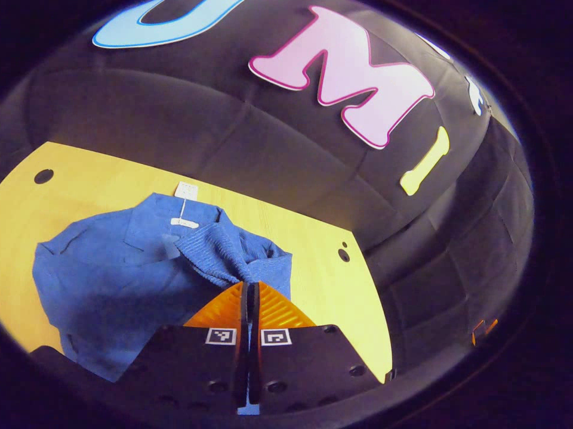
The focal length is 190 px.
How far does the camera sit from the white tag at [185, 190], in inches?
about 14.8 in

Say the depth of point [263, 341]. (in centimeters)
about 6.3 cm

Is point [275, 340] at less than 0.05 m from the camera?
no

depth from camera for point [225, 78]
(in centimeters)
about 24.1 cm

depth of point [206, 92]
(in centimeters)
about 25.4 cm

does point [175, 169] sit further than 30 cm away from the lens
yes

